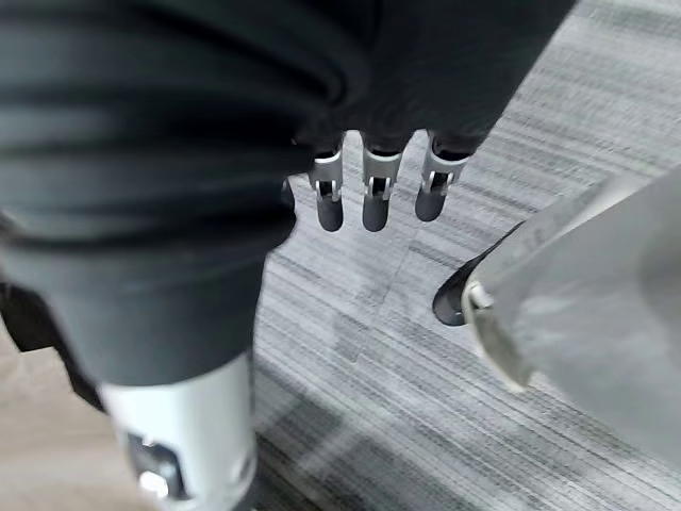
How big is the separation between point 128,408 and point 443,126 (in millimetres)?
105

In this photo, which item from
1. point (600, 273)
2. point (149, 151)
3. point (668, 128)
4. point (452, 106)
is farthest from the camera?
point (668, 128)

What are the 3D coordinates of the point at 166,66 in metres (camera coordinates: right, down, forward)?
(-0.023, -0.028, 0.044)

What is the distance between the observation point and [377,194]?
178 mm

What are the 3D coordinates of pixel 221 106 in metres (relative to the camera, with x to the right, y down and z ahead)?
(-0.017, -0.026, 0.051)

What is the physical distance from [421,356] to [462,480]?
18.3 centimetres

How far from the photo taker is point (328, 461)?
1.679 ft

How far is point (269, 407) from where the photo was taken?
21.59 inches

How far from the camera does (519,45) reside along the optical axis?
0.064 metres

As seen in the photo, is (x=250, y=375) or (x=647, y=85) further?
(x=647, y=85)

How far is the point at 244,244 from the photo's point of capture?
2.45 inches

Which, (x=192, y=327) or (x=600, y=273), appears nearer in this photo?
(x=192, y=327)

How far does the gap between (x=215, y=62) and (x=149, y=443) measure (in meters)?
0.084

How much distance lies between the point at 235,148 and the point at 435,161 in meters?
0.104

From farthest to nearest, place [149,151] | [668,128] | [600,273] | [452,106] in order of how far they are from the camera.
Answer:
[668,128] > [600,273] > [452,106] > [149,151]

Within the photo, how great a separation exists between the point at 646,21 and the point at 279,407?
78.7 cm

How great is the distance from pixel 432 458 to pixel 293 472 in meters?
0.223

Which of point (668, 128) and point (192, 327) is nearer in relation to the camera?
point (192, 327)

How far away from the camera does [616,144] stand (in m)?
0.425

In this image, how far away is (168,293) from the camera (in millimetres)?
61

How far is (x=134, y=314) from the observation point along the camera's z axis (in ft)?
0.201

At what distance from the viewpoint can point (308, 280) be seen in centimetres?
55.9

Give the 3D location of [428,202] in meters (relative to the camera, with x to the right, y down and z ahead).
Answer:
(0.050, -0.034, 0.167)
